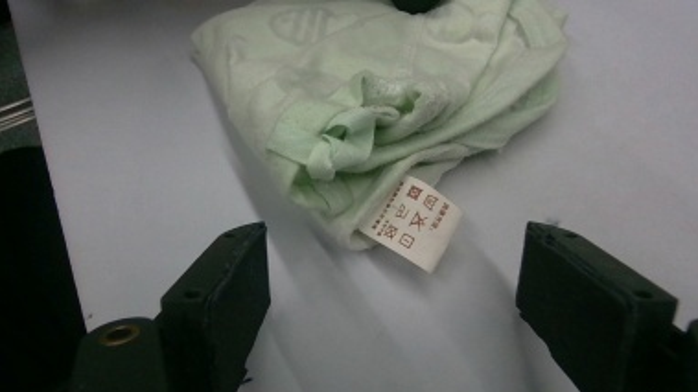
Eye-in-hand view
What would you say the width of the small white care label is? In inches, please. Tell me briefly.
Something like 0.9 in.
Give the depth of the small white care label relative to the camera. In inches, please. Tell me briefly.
Around 4.8 in.
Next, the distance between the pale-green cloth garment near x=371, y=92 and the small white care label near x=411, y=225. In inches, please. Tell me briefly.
About 1.7 in, straight-line.
